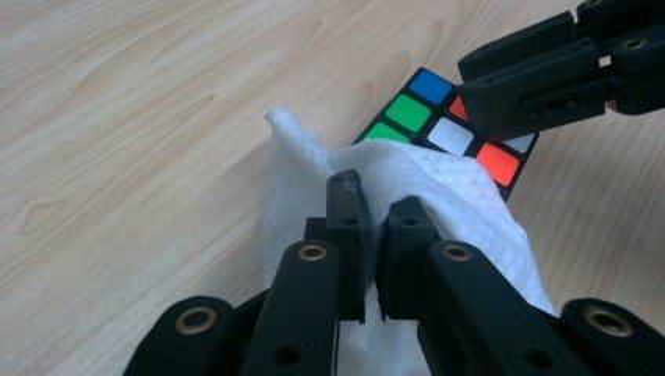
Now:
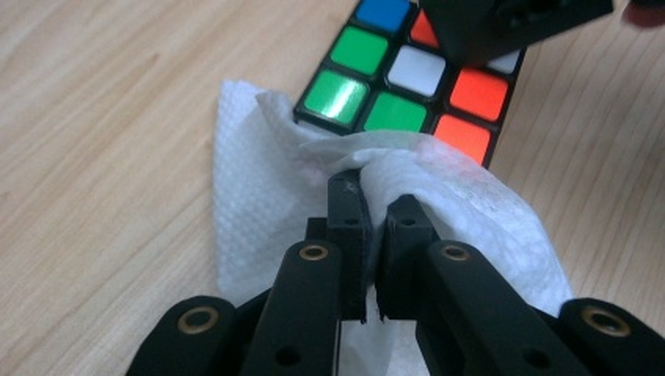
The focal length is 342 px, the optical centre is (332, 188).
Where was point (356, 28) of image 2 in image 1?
[408, 96]
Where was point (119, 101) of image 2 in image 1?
[176, 130]
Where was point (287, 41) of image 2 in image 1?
[327, 97]
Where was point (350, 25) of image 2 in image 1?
[403, 93]
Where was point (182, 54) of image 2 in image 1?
[235, 97]
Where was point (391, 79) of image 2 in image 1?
[430, 139]
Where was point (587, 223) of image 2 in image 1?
[576, 277]
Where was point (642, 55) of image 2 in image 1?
[615, 144]
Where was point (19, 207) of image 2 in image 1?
[75, 213]
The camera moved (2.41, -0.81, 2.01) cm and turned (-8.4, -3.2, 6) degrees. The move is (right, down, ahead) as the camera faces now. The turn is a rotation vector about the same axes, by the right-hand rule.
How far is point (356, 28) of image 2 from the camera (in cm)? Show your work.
In image 1: (408, 96)
Lens distortion: small
With the camera's turn undone = (408, 96) rotated by (8.4, 3.2, -6) degrees = (420, 29)
Parallax in x = 420 − 356 = 64 px
Pixels from centre = 420 − 332 = 88 px
Depth = (focal length × move right − pixels from centre × move ahead) ÷ parallax = (342 × 2.41 − 88 × 2.01) ÷ 64 = (824.22 − 176.88) ÷ 64 = 647.34 ÷ 64 = 10.1 cm
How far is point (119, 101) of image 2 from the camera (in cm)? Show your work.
In image 1: (176, 130)
Lens distortion: small
With the camera's turn undone = (176, 130) rotated by (8.4, 3.2, -6) degrees = (186, 95)
Parallax in x = 186 − 119 = 67 px
Pixels from centre = 186 − 332 = -146 px
Depth = (focal length × move right − pixels from centre × move ahead) ÷ parallax = (342 × 2.41 − (-146) × 2.01) ÷ 67 = (824.22 − (-293.46)) ÷ 67 = 1117.68 ÷ 67 = 16.7 cm
